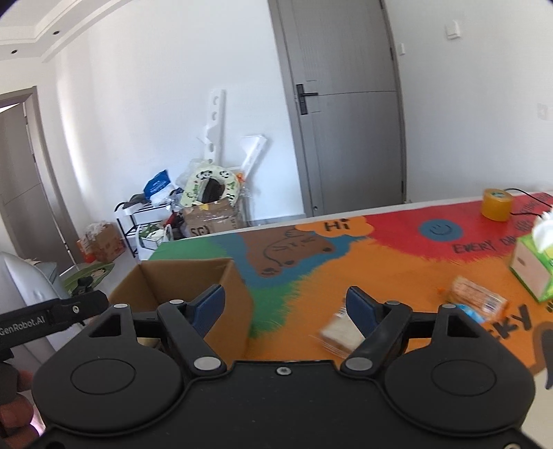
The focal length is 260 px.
What distance separates the surface at (438, 293) from the camera in cm?
The distance between the lens and the surface at (438, 293) is 30.7 cm.
Is it the case that the surface at (472, 107) is closer to the camera than the surface at (318, 278)? Answer yes or no.
No.
Roughly how far is the surface at (348, 285) from the surface at (454, 172) in the actual scene in cm?
From the surface at (348, 285) to the surface at (454, 172) it is 120.1 cm.
Is the surface at (454, 172) farther from the camera than the surface at (348, 285), or is it the other way around?
Comparing the surface at (454, 172) with the surface at (348, 285), the object at greater depth is the surface at (454, 172).
For this image, is the camera closer to the surface at (442, 310) or not, when compared with the surface at (310, 231)? Answer yes or no.
Yes.
